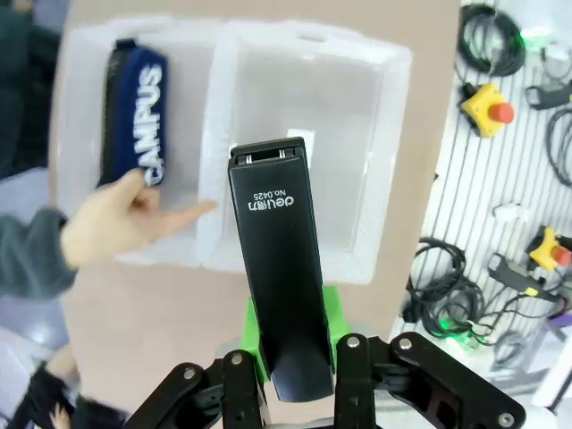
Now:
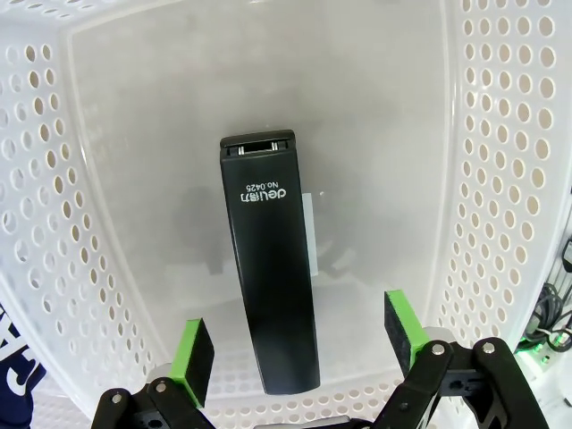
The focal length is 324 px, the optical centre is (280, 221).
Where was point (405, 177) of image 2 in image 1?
[341, 145]
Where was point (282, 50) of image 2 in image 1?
[302, 88]
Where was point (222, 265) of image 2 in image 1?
hidden
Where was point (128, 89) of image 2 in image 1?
[246, 87]
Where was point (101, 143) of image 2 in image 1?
[230, 102]
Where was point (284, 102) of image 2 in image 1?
[298, 106]
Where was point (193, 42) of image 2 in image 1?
[273, 78]
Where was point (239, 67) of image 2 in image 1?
[286, 91]
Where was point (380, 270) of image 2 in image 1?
[326, 186]
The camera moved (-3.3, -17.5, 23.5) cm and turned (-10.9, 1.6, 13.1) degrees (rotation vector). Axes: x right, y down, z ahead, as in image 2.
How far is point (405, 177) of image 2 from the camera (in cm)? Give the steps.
Same point in image 1: (341, 145)
Lens distortion: too large to triangulate
Estimated depth ≈ 17.3 cm
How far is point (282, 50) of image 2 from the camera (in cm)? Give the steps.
Same point in image 1: (302, 88)
Lens distortion: too large to triangulate
Estimated depth ≈ 13.6 cm
